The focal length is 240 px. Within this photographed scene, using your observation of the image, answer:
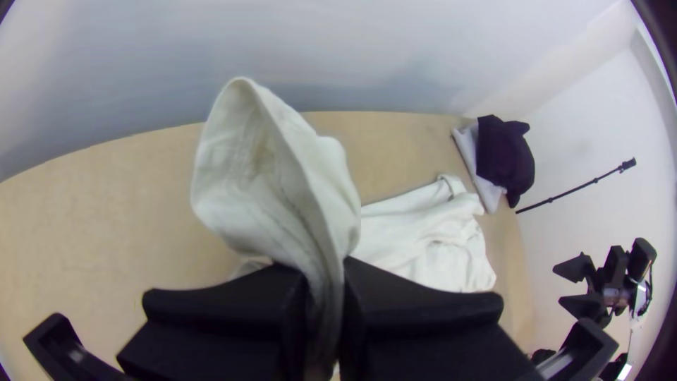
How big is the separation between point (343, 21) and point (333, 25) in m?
0.017

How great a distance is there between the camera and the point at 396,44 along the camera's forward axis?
1.314 ft

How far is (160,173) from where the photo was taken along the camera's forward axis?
22.5 centimetres

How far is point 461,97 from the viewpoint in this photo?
2.321 feet

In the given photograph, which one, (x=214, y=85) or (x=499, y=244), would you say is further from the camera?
(x=499, y=244)

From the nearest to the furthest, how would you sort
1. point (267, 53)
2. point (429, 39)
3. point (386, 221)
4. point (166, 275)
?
1. point (166, 275)
2. point (386, 221)
3. point (267, 53)
4. point (429, 39)

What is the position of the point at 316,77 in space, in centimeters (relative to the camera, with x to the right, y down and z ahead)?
(-1.0, -23.1, 43.8)

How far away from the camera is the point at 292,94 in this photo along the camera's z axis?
468 mm

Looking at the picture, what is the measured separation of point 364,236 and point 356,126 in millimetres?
175

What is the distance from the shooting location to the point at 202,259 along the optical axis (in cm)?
21.9

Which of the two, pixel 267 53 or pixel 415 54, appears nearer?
pixel 267 53

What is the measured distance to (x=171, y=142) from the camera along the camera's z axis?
0.239 m

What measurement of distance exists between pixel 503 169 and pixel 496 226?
142 mm

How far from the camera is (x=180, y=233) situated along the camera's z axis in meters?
0.217

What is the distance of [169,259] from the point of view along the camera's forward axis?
204 millimetres

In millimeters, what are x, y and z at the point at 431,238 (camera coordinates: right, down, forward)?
(152, 59, 308)

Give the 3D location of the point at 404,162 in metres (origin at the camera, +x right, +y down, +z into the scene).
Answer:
(0.137, -0.054, 0.384)

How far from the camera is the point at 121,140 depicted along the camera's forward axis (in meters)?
0.212

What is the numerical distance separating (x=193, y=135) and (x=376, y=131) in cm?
27.5

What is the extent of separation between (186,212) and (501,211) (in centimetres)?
67.0

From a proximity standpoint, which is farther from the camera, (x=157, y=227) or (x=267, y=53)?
(x=267, y=53)

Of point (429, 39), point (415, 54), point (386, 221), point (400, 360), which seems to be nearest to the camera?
point (400, 360)

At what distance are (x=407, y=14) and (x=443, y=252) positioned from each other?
0.406 meters
